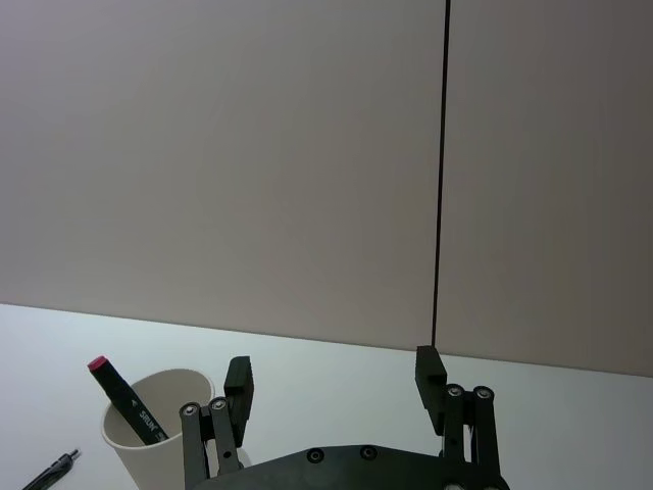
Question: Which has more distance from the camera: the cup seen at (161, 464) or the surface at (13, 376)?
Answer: The surface at (13, 376) is further.

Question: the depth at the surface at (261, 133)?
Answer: The surface at (261, 133) sits about 53.9 centimeters away.

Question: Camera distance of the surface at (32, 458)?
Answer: Approximately 47.9 centimeters.

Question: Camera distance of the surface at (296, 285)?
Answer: Around 61.9 centimeters.

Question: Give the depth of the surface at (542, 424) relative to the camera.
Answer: Maybe 51.7 centimeters.

